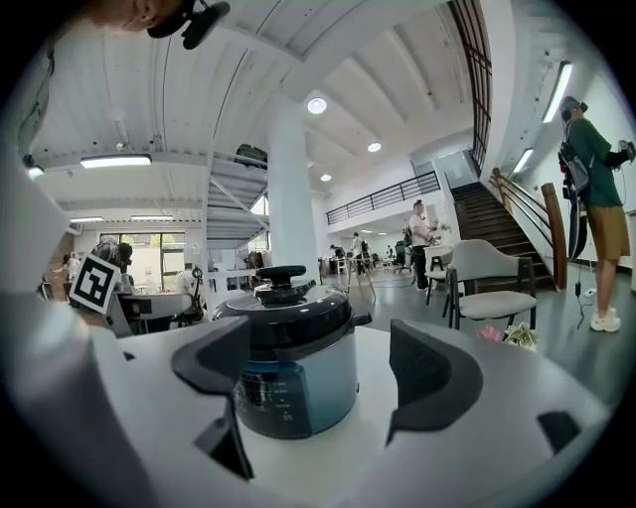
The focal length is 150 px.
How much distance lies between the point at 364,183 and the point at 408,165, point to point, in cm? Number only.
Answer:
209.2
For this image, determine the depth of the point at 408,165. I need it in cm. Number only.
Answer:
498.4
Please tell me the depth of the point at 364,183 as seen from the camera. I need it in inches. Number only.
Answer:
252.4
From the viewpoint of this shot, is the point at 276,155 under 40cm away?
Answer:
no
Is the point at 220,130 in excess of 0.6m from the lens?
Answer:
yes
